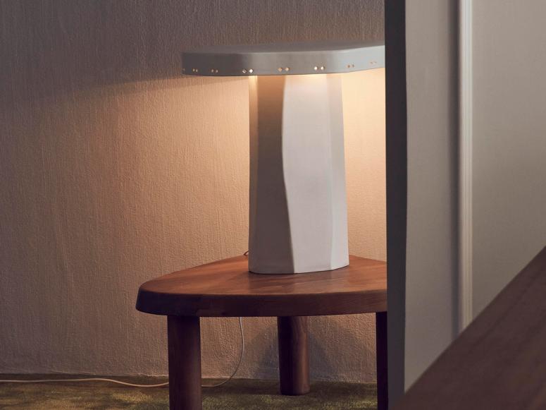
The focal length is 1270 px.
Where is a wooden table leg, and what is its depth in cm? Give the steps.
Position in the image: (184, 363)
Endpoints: (183, 316), (185, 409)
Apparent size = √((185 - 183)² + (409 - 316)²) = 93 px
Physical size ≈ 17.0 cm
Depth = focal length × physical size / apparent size = 1270 × 17.0 / 93 = 232.2 cm
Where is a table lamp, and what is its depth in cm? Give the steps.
Position in the image: (294, 145)
Endpoints: (286, 44), (303, 270)
Apparent size = √((303 - 286)² + (270 - 44)²) = 227 px
Physical size ≈ 43.6 cm
Depth = focal length × physical size / apparent size = 1270 × 43.6 / 227 = 243.9 cm
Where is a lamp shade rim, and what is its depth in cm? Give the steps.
Position in the image: (284, 59)
Endpoints: (183, 62), (383, 55)
Apparent size = √((383 - 183)² + (62 - 55)²) = 200 px
Physical size ≈ 37.1 cm
Depth = focal length × physical size / apparent size = 1270 × 37.1 / 200 = 235.6 cm
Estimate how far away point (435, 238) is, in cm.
160.5
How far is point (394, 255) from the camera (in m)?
1.62
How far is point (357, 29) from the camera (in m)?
2.76
